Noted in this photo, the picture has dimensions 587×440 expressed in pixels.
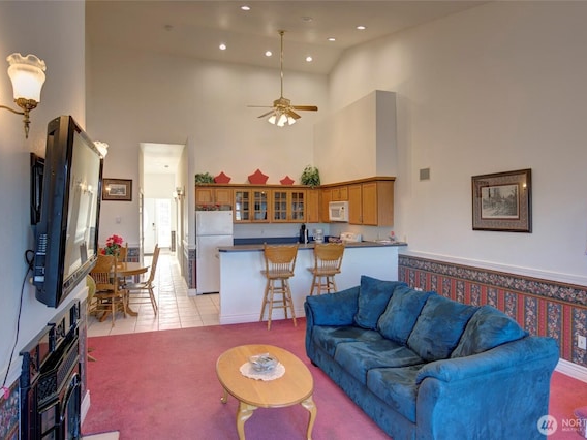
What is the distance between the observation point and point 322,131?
7.88 meters

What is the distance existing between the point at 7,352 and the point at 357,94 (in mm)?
6714

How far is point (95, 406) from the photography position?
120 inches

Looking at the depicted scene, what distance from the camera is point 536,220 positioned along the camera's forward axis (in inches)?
150

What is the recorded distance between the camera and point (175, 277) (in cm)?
924

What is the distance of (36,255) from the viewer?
66.5 inches

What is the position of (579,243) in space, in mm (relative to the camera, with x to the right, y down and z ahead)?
(2692, 218, 3433)

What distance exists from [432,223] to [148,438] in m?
4.27

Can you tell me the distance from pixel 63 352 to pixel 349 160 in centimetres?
556

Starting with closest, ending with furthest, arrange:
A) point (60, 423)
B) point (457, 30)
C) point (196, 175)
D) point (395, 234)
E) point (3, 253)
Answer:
point (3, 253) → point (60, 423) → point (457, 30) → point (395, 234) → point (196, 175)

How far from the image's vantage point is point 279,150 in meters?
8.21

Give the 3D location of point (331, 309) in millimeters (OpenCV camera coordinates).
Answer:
(377, 888, 3680)

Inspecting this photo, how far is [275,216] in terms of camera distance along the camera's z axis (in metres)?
8.05

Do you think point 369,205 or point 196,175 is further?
point 196,175

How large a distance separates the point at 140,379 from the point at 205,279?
12.2 ft

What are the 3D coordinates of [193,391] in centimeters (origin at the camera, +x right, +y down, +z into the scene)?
(-87, 151, 328)

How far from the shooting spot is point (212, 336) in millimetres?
4760

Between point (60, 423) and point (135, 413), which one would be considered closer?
point (60, 423)

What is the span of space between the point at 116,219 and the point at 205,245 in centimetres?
189

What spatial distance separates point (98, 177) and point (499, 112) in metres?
4.18

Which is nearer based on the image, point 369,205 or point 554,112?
point 554,112

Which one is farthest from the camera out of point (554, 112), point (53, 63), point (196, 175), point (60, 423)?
point (196, 175)

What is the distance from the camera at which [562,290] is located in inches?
141
